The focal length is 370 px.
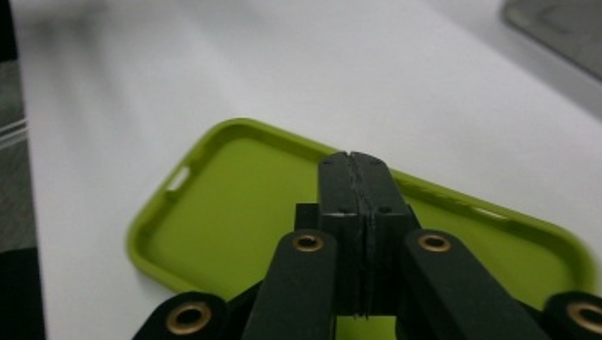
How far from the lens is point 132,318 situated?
132 mm

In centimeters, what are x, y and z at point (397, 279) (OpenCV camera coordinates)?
(2.0, 2.2, 7.6)

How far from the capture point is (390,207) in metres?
0.079

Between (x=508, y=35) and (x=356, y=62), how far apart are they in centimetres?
8.9

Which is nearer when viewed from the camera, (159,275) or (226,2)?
(159,275)

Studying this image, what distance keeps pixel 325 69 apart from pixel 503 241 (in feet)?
0.399

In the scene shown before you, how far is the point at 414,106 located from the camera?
0.178 meters

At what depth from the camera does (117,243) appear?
15.0 cm

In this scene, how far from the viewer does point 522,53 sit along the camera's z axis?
0.193m

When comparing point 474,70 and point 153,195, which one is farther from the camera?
point 474,70

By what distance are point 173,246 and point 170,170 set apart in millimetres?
40

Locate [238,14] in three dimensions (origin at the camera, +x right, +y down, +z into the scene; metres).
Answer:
(-0.040, -0.101, 0.240)

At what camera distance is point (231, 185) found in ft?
0.525

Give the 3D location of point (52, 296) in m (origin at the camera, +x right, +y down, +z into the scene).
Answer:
(-0.091, 0.046, 0.140)

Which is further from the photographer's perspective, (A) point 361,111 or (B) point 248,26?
(B) point 248,26

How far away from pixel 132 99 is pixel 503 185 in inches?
7.28

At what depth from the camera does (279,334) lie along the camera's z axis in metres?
0.049

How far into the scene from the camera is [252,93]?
7.66 inches

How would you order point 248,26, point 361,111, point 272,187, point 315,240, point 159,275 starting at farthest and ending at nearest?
1. point 248,26
2. point 361,111
3. point 272,187
4. point 159,275
5. point 315,240

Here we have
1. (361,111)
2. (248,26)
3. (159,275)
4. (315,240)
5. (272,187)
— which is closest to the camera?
(315,240)

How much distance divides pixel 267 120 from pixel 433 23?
119 millimetres

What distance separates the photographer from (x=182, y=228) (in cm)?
15.0

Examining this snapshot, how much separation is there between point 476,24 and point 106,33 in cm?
22.9
